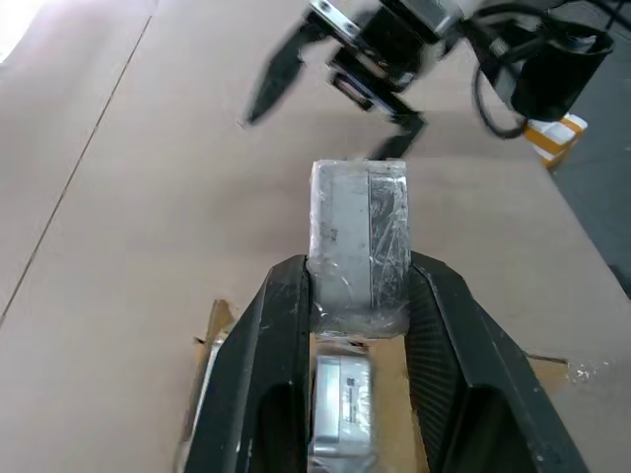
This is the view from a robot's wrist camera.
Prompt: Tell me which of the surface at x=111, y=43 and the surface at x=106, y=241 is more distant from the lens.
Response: The surface at x=111, y=43 is farther.

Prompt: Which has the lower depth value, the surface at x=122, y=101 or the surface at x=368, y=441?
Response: Should be the surface at x=368, y=441.

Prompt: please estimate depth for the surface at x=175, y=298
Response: 0.230 metres from the camera.

